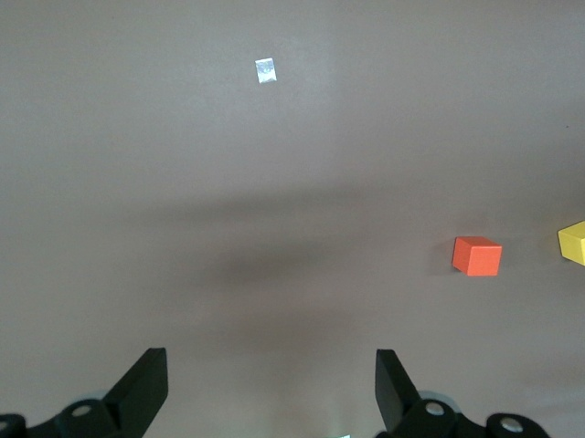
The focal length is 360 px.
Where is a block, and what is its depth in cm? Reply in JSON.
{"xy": [476, 255], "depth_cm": 53.7}
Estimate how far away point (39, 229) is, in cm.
51.0
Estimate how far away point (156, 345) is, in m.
0.57
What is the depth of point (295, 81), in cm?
49.0
